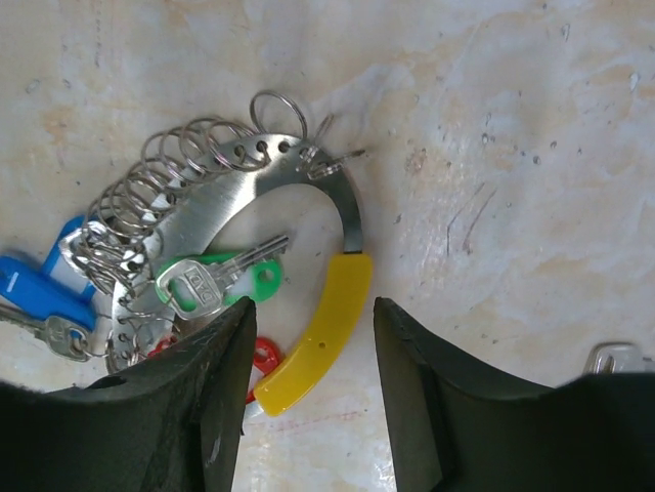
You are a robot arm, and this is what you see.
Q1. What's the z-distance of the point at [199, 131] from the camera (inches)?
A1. 6 inches

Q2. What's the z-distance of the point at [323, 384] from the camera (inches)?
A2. 7 inches

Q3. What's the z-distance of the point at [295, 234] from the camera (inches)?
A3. 6 inches

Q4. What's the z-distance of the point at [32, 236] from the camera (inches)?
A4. 6 inches

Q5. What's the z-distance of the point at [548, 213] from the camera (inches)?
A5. 6 inches

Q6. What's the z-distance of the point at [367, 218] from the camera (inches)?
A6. 6 inches

